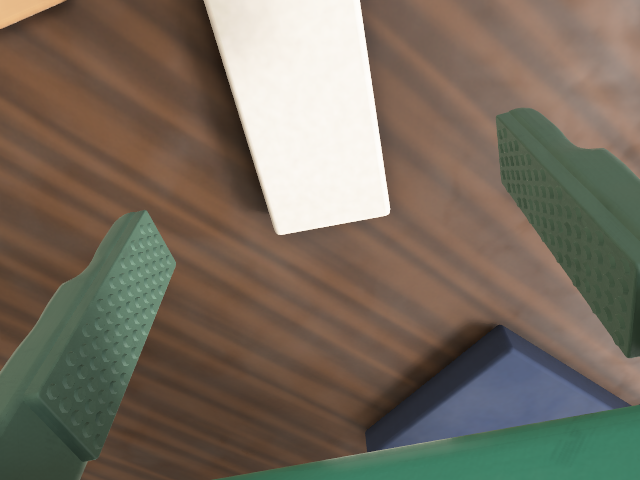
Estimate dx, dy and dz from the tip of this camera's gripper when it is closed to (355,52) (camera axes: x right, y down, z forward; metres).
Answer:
(0.014, -0.064, 0.052)

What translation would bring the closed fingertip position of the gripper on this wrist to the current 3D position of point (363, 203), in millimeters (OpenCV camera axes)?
(21, -5, 91)

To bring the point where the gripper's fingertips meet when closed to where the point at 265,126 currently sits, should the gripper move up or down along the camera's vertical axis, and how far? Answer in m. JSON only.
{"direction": "up", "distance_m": 0.037}

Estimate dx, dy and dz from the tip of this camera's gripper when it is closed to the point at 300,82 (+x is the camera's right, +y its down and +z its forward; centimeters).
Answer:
(-0.9, -5.4, 5.9)

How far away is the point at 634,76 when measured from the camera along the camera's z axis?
226mm

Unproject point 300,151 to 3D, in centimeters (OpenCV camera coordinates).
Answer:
(-0.9, -4.1, 22.2)

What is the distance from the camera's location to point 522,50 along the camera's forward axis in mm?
219

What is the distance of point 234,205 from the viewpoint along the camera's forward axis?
26.2cm

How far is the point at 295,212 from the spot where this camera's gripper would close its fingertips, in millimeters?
95

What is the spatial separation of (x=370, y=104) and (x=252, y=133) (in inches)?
2.12

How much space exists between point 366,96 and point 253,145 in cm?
5.5

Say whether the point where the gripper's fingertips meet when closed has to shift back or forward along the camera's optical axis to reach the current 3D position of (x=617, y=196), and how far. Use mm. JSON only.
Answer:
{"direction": "back", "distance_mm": 58}

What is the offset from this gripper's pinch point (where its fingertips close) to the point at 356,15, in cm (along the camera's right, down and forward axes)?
(1.4, -7.5, 4.5)

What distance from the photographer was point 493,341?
307mm

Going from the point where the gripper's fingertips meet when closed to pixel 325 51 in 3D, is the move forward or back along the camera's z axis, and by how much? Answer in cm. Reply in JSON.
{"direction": "forward", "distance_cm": 5.2}

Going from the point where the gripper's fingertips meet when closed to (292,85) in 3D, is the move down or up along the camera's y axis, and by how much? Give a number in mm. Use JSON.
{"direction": "up", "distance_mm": 52}

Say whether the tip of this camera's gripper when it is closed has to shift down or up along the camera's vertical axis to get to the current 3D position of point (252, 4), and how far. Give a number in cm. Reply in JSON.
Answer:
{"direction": "up", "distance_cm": 7.8}

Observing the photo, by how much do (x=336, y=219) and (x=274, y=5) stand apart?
0.331 ft

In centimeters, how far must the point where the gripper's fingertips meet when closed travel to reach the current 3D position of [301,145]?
8.1

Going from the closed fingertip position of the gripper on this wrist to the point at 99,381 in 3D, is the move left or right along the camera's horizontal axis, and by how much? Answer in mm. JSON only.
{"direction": "left", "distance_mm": 50}
